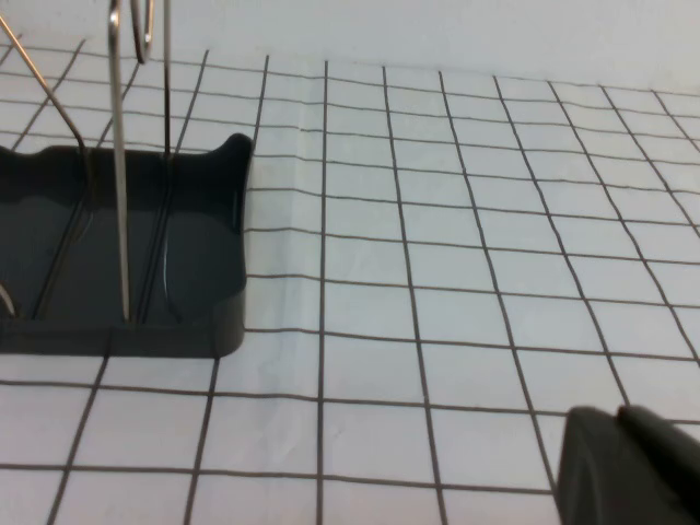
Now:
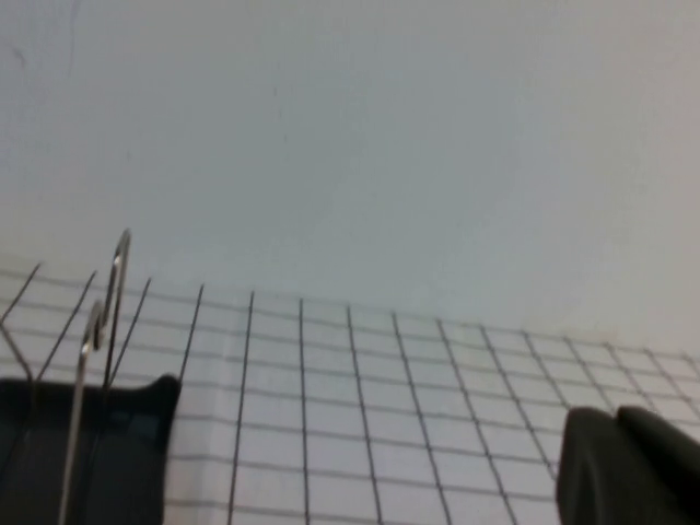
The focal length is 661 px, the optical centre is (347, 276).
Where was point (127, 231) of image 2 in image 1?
out of view
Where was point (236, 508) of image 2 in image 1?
[329, 279]
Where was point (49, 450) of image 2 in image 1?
[114, 223]
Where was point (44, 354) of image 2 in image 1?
[98, 130]
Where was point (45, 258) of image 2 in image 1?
[89, 32]
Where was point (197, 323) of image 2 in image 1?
[266, 93]
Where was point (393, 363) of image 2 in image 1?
[498, 129]
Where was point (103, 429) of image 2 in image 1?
[172, 202]
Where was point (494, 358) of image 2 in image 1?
[620, 119]
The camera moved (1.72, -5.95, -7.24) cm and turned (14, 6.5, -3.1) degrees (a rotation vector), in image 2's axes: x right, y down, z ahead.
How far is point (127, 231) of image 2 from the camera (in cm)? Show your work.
Match in image 1: out of view, so can't triangulate
Depth ≈ 60.9 cm
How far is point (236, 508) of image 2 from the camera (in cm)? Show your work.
Match in image 1: (329, 279)
Lens distortion: small
Without the rotation = (329, 279) rotated by (-14, -6.5, 3.1) degrees = (247, 442)
Parallax in y = 442 − 508 = -66 px
Pixels from centre = 442 − 276 = 166 px
Depth = (focal length × move down − pixels from centre × move ahead) ÷ parallax = (661 × (-5.95) − 166 × (-7.24)) ÷ (-66) = (-3932.95 − (-1201.84)) ÷ (-66) = -2731.11 ÷ (-66) = 41.4 cm
